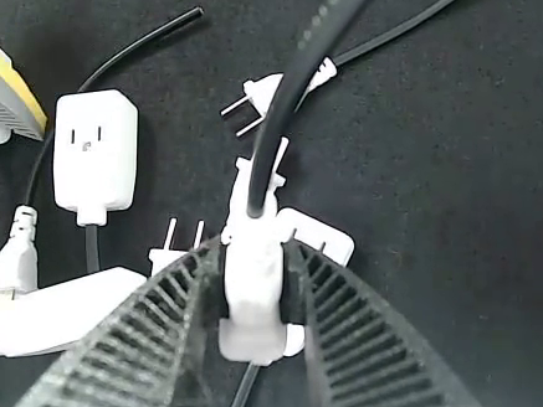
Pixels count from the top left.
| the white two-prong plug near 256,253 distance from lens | 11.9 cm |
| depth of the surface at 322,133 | 23.7 cm |
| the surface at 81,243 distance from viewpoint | 24.3 cm |
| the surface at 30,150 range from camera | 26.1 cm |
